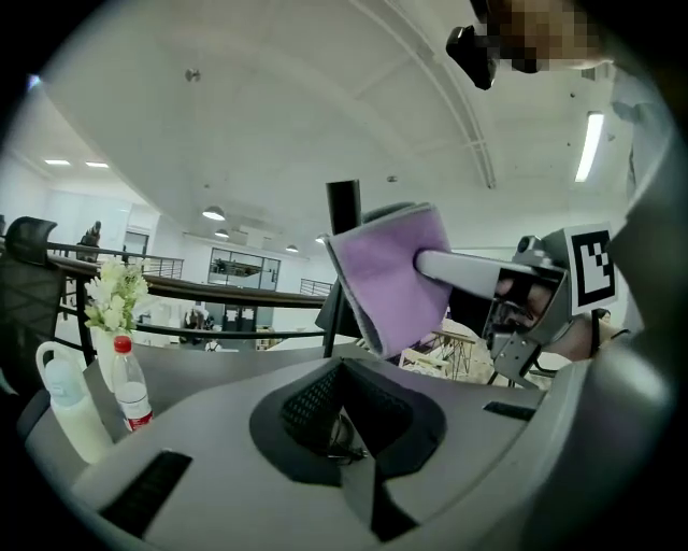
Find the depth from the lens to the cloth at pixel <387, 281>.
0.16 m.
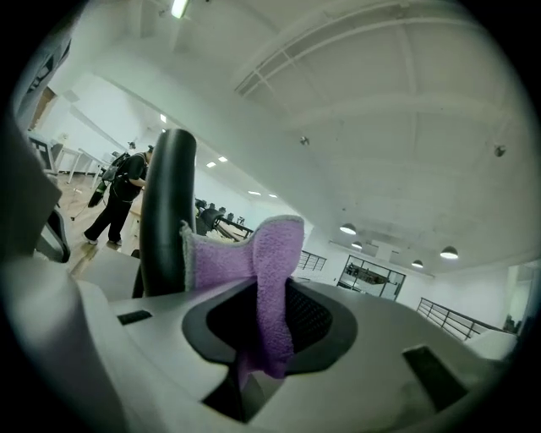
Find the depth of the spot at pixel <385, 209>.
3.19 m.
